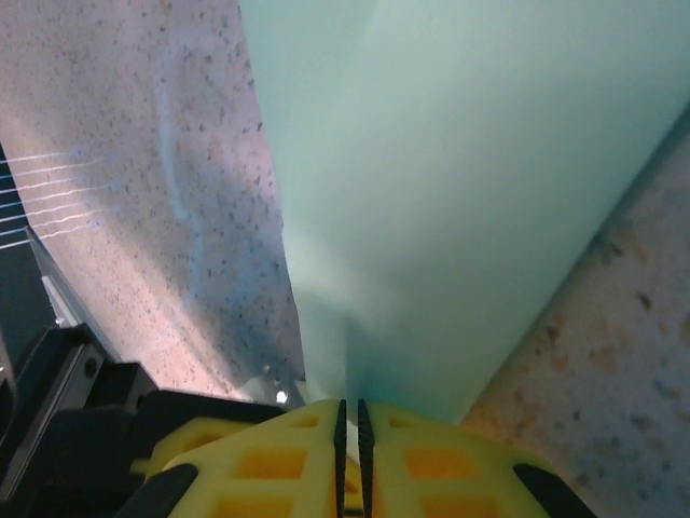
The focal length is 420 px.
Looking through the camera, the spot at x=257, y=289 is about 13.2 cm away.
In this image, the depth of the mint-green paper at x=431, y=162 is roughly 6.6 cm.
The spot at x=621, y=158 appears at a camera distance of 4.9 cm.
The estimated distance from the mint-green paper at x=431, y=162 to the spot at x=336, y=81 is 2.5 cm.
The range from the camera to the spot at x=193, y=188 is 14.0 cm.
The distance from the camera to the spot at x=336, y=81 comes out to 7.6 cm.
